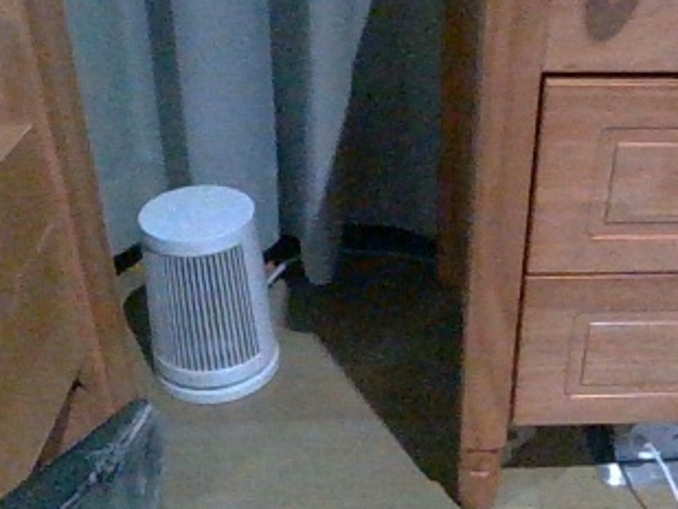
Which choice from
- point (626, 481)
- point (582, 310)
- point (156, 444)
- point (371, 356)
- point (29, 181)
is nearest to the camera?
point (156, 444)

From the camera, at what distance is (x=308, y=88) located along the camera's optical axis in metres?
0.879

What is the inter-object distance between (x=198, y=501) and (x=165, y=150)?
0.332 m

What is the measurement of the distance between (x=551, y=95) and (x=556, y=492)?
15.76 inches

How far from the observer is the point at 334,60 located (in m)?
0.864

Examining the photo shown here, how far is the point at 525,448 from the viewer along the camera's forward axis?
82.1cm

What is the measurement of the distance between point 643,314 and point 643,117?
158mm

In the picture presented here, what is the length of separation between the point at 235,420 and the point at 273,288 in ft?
0.797

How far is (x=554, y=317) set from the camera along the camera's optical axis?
62.7 cm

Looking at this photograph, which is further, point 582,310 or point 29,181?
point 582,310

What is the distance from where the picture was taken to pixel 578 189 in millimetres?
568

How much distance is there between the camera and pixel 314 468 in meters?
0.829

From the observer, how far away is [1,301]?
0.469 metres

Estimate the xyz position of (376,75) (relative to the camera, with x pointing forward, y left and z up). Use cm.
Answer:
(89.7, -4.0, 18.2)

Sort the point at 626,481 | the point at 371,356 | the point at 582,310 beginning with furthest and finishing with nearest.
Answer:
the point at 371,356
the point at 626,481
the point at 582,310

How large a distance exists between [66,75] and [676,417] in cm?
51.1

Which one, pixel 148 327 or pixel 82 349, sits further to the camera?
pixel 148 327

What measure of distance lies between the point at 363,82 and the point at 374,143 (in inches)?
2.63

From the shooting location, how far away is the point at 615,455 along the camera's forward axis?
809 millimetres

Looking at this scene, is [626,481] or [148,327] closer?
[626,481]

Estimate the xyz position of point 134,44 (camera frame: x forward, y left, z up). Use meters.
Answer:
(0.826, 0.185, 0.192)

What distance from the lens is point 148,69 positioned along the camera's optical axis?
84.3cm

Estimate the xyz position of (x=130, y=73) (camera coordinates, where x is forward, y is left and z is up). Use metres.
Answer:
(0.825, 0.189, 0.166)
